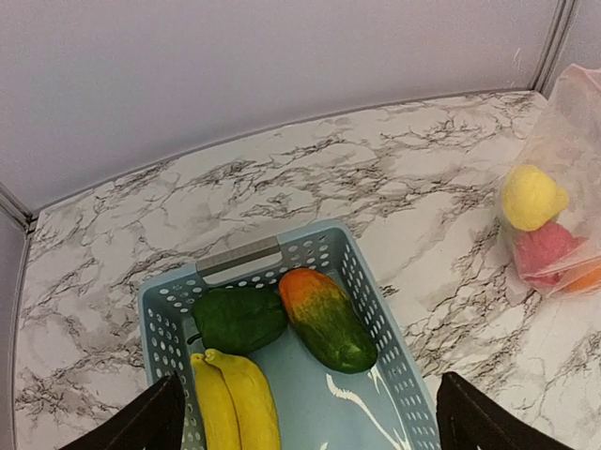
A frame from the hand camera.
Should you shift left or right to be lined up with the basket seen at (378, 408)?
right
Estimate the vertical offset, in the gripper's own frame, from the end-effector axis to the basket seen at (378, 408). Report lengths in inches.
down 7.2 inches
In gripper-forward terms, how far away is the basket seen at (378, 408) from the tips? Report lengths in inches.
4.4 inches
